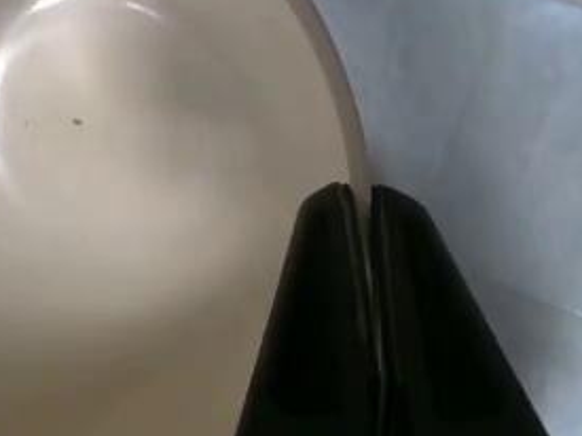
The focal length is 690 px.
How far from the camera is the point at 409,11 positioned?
645mm

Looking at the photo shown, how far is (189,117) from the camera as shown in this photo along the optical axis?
164 millimetres

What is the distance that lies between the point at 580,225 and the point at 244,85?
1.810 feet

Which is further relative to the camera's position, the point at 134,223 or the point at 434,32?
the point at 434,32

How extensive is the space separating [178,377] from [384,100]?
527 mm

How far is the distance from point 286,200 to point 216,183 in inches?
0.80

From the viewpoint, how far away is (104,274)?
0.180 m

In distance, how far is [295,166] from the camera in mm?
149

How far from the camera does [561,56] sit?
61.9 centimetres

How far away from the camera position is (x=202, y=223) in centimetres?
17.1

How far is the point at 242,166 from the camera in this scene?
16.1 centimetres

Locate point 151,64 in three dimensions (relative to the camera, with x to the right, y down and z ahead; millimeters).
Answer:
(-32, -35, 161)

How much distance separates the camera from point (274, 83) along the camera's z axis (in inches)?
5.63

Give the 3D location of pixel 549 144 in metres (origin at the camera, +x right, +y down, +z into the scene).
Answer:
(0.235, -0.067, 0.628)

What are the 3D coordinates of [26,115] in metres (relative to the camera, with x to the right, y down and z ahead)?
(-0.065, -0.025, 0.174)

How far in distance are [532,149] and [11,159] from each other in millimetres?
541

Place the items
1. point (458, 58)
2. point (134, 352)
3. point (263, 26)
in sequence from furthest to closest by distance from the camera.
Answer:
point (458, 58)
point (134, 352)
point (263, 26)

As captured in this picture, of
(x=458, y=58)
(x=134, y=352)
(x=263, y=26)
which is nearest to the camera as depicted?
(x=263, y=26)

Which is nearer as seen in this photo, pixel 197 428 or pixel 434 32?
pixel 197 428

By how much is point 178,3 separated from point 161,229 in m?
0.056

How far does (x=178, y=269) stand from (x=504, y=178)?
51.9 centimetres

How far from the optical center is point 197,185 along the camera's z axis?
169mm
